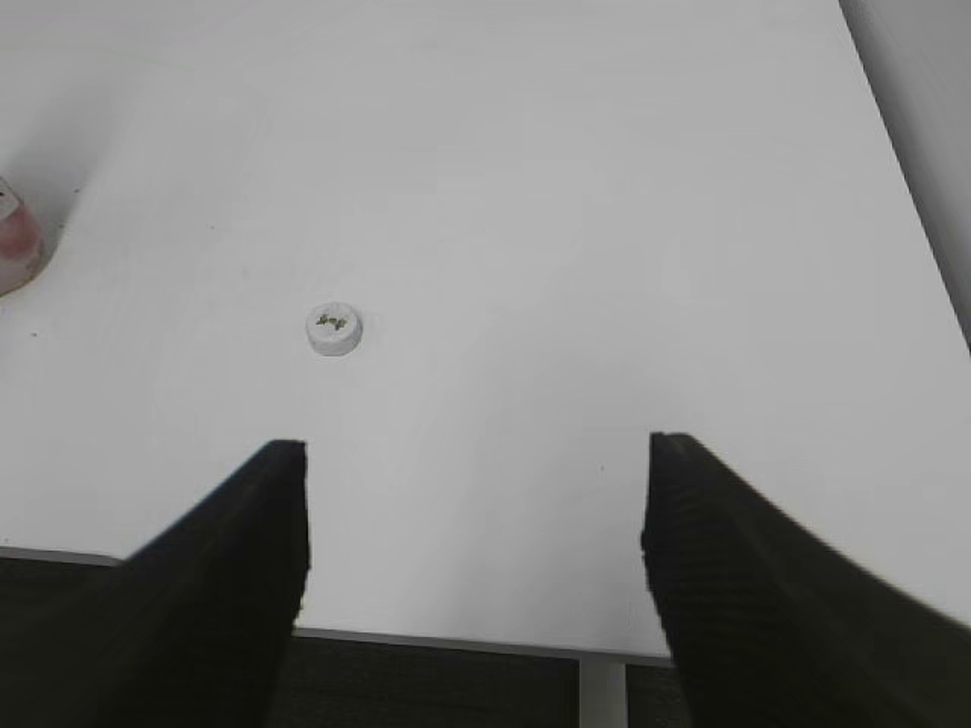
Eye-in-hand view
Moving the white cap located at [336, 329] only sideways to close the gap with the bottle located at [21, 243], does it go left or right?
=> left
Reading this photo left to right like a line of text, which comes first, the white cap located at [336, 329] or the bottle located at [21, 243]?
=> the bottle
